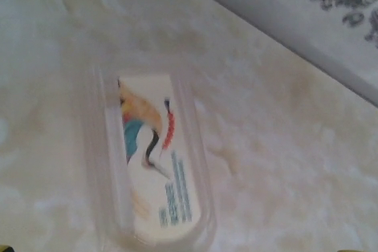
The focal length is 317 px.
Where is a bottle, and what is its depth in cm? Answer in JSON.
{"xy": [153, 195], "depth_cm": 16.4}
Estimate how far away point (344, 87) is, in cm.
28.1
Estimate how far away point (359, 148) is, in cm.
27.4
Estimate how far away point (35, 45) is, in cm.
19.2
